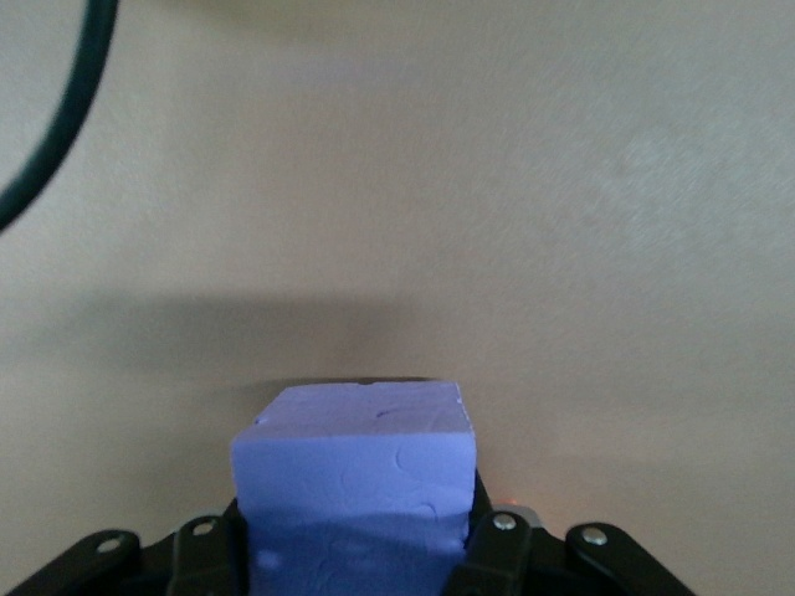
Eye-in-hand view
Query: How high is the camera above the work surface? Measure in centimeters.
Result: 19 cm
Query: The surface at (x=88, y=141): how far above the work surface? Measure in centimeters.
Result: 0 cm
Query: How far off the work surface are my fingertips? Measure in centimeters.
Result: 3 cm
